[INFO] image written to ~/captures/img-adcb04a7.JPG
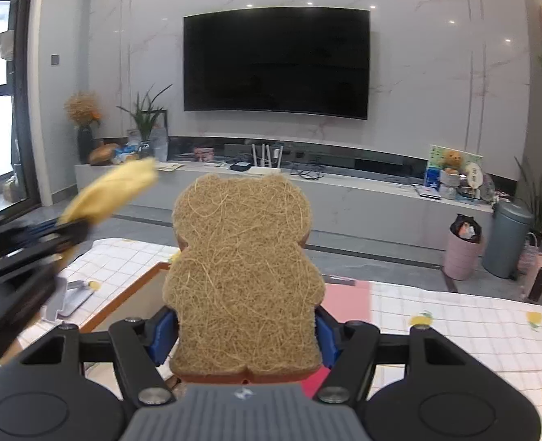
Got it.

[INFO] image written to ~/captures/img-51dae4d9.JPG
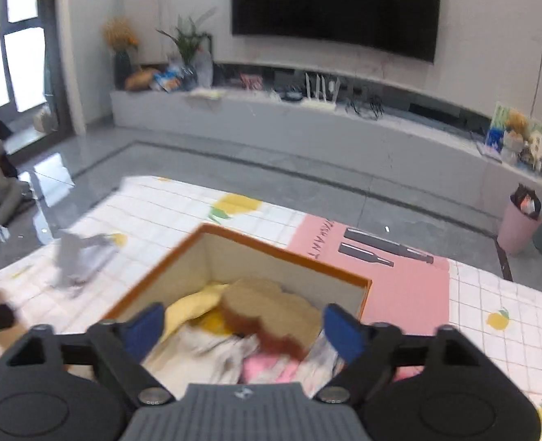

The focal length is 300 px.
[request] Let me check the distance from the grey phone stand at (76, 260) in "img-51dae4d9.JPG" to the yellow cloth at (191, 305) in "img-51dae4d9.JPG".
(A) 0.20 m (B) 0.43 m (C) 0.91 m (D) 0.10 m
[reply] A
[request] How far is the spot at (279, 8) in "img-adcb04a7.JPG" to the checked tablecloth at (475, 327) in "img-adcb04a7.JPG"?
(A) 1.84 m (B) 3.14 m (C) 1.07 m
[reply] A
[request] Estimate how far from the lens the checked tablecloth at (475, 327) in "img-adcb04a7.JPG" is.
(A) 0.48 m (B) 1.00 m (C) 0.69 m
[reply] A
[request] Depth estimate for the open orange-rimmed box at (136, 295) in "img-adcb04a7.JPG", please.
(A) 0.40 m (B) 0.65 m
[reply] A
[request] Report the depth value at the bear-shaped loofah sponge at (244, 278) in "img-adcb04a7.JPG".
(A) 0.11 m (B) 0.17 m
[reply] A
